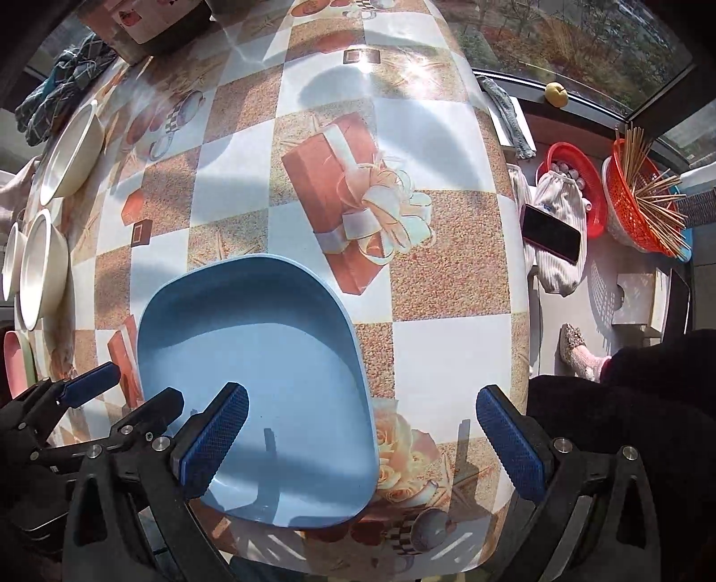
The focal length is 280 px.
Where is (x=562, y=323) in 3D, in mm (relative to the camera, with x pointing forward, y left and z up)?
(613, -558, -49)

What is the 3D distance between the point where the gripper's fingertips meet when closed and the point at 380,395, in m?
0.01

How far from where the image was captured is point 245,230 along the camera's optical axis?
0.445 feet

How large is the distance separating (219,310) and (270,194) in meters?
0.07

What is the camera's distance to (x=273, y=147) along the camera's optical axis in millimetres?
131

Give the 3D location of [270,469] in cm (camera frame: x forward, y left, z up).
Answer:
(13.7, 5.4, -9.8)

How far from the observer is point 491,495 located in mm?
119

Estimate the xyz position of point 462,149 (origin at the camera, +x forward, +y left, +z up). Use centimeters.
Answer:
(11.4, -5.0, 7.7)

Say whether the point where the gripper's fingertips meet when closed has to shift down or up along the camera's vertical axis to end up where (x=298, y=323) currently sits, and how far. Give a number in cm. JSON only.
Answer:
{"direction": "up", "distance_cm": 2.8}

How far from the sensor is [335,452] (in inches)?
5.09

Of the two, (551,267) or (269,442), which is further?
(551,267)

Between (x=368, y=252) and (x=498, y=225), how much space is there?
0.06 m

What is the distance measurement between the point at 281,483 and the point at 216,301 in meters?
0.11

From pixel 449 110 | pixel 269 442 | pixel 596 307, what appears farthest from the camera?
pixel 596 307

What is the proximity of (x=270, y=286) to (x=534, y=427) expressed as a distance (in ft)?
0.41

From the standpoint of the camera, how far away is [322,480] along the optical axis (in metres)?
0.13

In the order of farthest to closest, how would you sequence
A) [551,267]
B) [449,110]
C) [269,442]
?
[551,267] → [269,442] → [449,110]

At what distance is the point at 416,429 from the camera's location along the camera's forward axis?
0.401 ft

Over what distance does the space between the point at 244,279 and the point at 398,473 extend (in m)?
0.13

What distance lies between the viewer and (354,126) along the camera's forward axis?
0.398ft

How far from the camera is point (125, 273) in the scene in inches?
6.17

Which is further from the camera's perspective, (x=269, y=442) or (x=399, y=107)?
(x=269, y=442)

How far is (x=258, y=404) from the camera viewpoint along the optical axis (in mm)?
137

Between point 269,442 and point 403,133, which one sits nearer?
point 403,133

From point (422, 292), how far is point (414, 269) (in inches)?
0.42

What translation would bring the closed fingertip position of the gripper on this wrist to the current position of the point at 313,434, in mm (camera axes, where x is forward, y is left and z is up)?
(3, 26, -31)

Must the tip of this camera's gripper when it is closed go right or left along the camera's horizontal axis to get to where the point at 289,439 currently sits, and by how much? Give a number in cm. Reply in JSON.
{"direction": "left", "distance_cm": 4.0}
